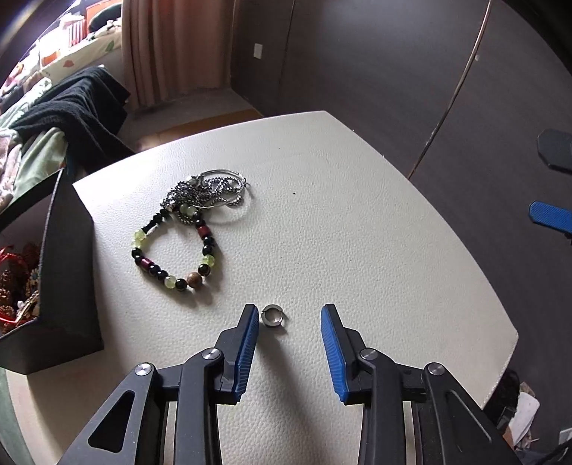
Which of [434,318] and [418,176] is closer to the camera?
[434,318]

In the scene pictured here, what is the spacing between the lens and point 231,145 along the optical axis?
211mm

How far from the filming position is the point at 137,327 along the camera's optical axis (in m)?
0.105

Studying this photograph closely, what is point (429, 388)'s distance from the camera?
5.1 centimetres

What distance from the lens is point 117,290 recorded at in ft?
0.379

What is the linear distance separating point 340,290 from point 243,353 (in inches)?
3.09

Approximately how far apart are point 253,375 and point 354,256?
100 mm

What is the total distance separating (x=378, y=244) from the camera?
0.160m

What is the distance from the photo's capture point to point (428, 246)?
163 mm

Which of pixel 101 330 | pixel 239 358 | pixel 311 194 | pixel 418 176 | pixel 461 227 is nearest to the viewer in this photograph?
pixel 239 358

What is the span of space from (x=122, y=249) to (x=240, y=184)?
4.08 inches

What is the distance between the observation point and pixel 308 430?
84 millimetres

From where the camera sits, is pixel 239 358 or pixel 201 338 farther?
pixel 201 338

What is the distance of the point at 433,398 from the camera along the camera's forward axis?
0.152 feet

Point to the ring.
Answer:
(272, 315)

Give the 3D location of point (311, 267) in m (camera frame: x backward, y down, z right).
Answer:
(-0.143, 0.022, 0.016)

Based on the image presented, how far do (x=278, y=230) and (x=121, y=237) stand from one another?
0.118 metres

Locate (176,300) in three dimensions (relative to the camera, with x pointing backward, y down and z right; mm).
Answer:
(-119, 39, -64)
